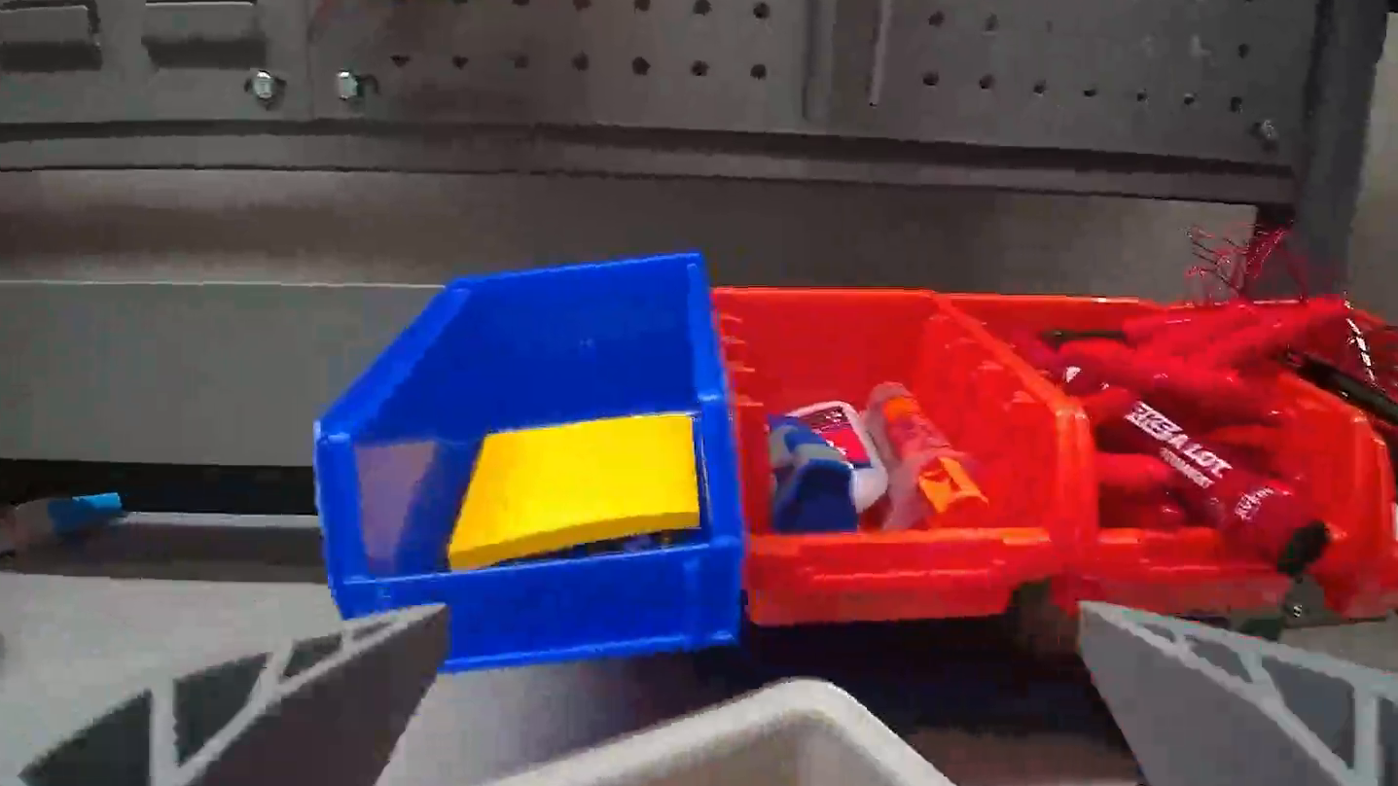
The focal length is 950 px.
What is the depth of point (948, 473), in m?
0.306
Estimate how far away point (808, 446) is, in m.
0.303
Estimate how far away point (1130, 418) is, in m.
0.318
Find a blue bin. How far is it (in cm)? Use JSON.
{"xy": [576, 341], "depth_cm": 39.7}
